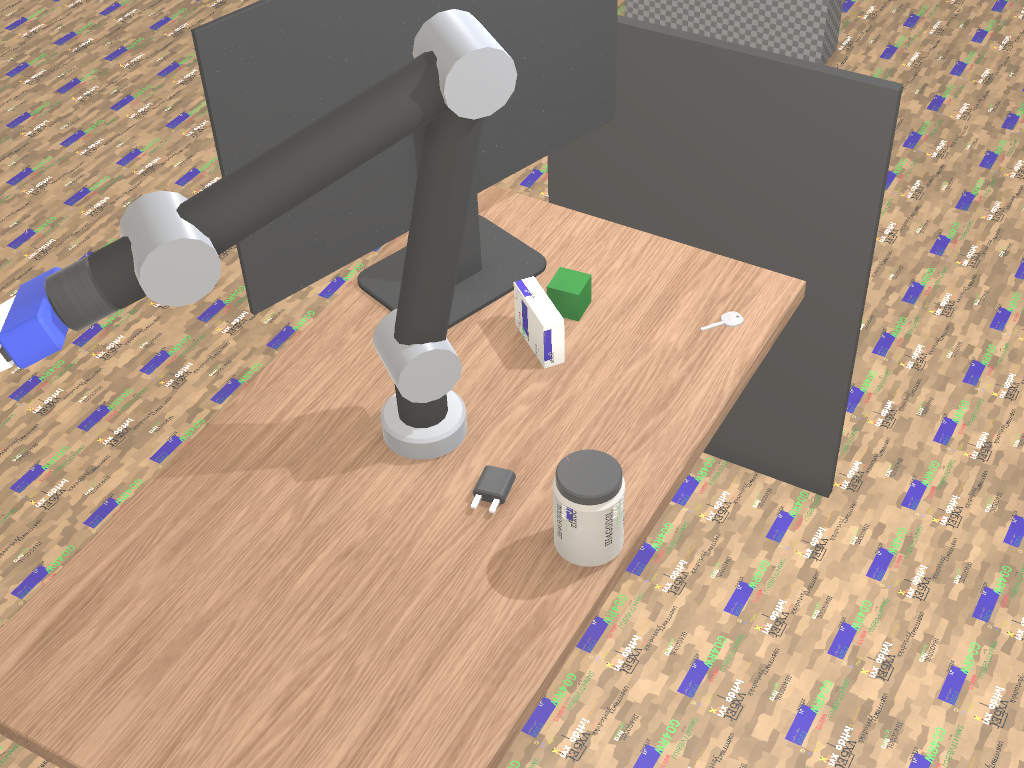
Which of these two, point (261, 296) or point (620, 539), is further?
point (261, 296)

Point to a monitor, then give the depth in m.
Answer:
[346,52], 1.596 m

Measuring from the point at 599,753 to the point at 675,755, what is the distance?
0.116 metres

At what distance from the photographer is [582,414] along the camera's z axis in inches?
67.67

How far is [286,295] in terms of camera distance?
5.657 feet

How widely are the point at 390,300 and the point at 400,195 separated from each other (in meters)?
0.163

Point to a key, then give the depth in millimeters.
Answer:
(727,320), 1832 millimeters

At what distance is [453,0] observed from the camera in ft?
5.473

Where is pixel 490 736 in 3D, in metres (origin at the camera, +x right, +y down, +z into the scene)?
(-0.021, 0.347, 1.393)

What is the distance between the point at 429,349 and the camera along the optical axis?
1569 millimetres

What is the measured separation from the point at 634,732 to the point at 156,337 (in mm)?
1341

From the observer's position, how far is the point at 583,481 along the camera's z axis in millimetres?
1482

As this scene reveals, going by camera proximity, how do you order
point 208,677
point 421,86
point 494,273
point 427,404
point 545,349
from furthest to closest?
point 494,273, point 545,349, point 427,404, point 208,677, point 421,86

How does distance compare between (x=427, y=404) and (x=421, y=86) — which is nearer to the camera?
(x=421, y=86)

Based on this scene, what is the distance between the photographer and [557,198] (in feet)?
7.949

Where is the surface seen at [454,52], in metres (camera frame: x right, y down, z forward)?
(-0.055, -0.317, 1.355)

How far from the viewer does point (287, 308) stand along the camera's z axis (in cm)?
298.3

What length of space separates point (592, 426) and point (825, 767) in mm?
785

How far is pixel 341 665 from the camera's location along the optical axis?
4.793 feet
